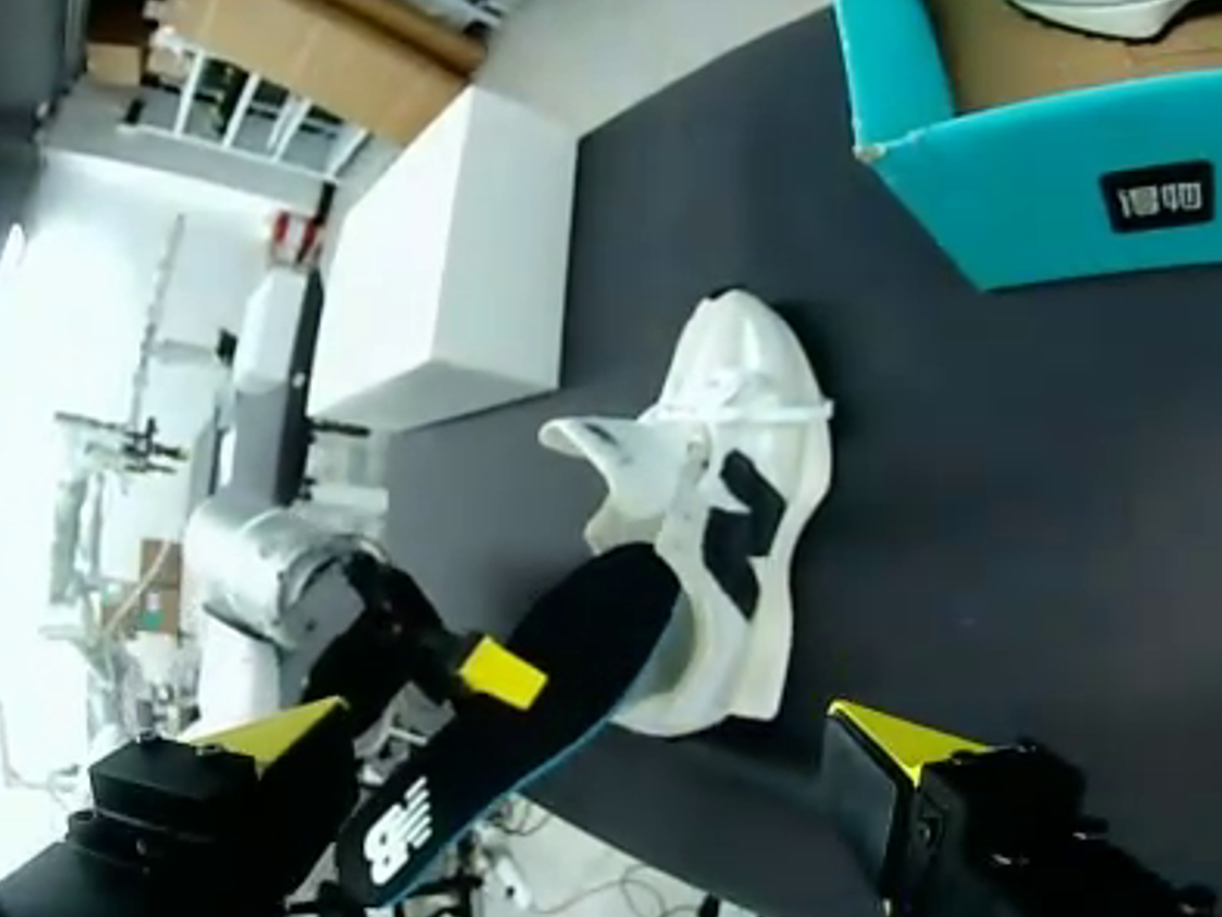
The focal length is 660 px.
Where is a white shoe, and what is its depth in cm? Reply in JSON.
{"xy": [716, 477], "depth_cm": 37.2}
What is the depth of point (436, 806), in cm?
29.7
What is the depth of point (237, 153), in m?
4.055
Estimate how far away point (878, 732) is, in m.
0.087
